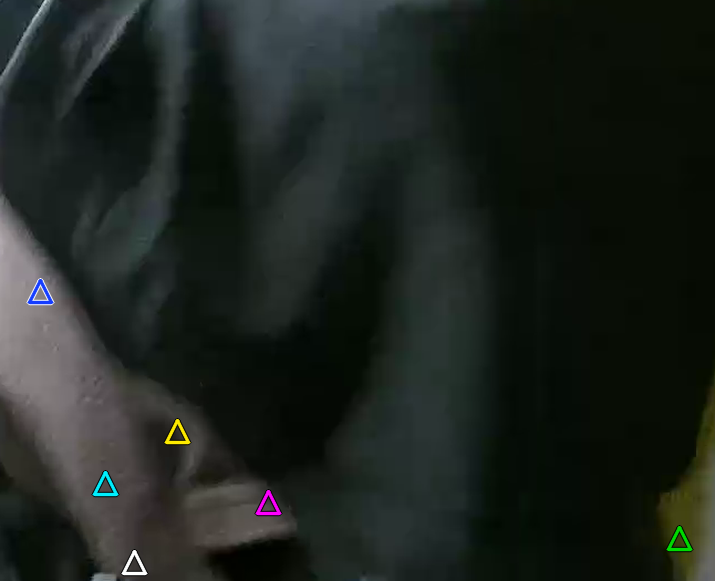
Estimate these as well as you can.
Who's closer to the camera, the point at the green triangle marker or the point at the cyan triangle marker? the point at the cyan triangle marker
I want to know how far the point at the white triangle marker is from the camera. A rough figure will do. 166 millimeters
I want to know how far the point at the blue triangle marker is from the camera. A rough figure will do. 194 millimeters
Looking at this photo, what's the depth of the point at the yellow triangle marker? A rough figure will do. 186 millimeters
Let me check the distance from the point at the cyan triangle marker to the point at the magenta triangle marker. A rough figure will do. 46 millimeters
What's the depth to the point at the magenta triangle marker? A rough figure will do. 184 millimeters
